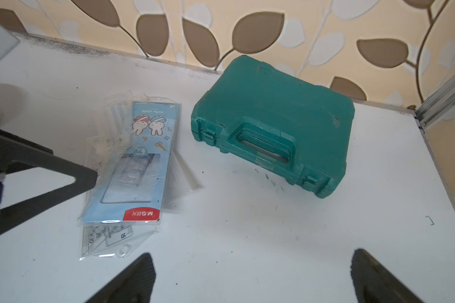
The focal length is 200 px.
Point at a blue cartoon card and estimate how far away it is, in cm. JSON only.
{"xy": [126, 196], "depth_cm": 27.0}
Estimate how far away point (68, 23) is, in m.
0.405
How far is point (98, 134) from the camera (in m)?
0.314
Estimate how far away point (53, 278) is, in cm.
21.5
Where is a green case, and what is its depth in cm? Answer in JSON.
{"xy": [276, 119], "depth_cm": 30.8}
